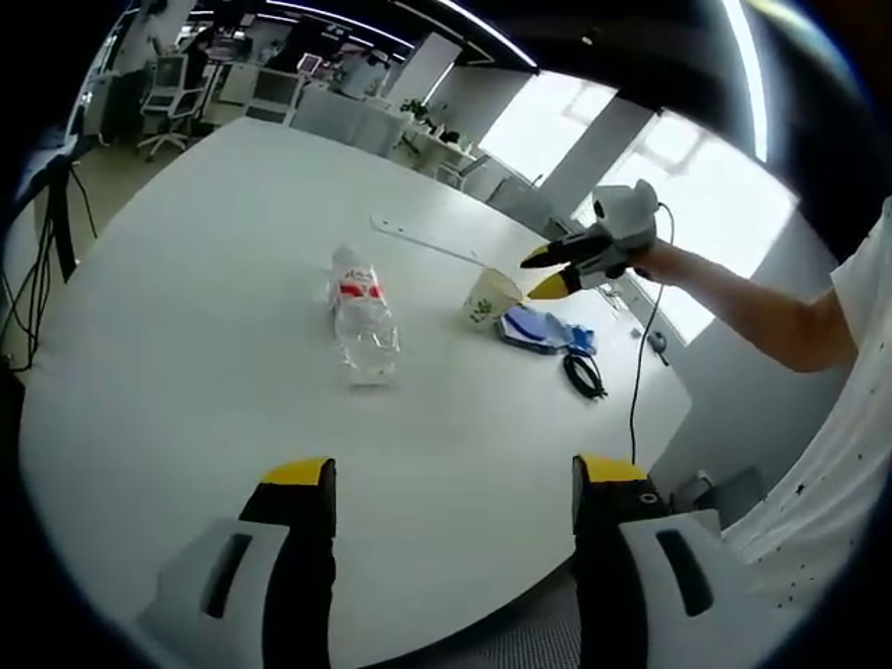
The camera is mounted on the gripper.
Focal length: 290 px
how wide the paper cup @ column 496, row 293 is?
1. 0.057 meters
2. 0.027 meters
1

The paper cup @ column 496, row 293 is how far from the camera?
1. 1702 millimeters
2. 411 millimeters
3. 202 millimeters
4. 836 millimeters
2

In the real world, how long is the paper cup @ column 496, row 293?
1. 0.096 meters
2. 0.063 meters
1

